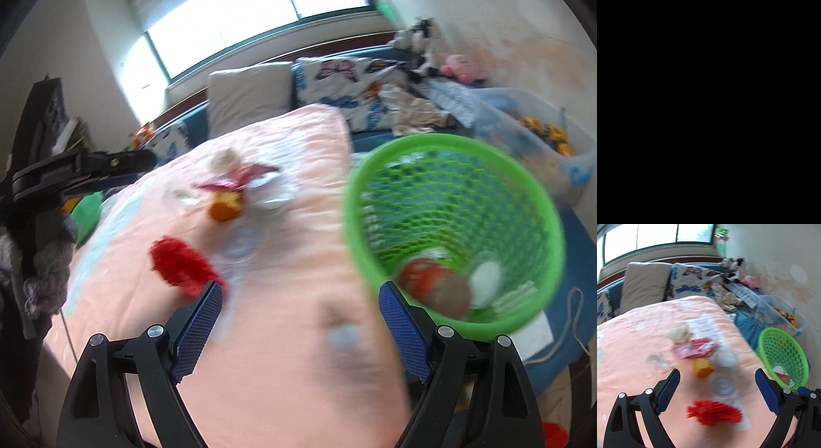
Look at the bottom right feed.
Can you tell me which is farther away, the pink blanket at (631, 355) or the red fringed tuft at (715, 413)?
a: the pink blanket
b: the red fringed tuft
a

What margin of depth does point (729, 305) have over the red wrapper at (696, 348)?
a: 1.321 meters
b: 0.732 meters
c: 0.406 meters
d: 0.225 meters
b

The red cup at (782, 376) is less than 0.11 meters from camera, true?
a: Yes
b: No
b

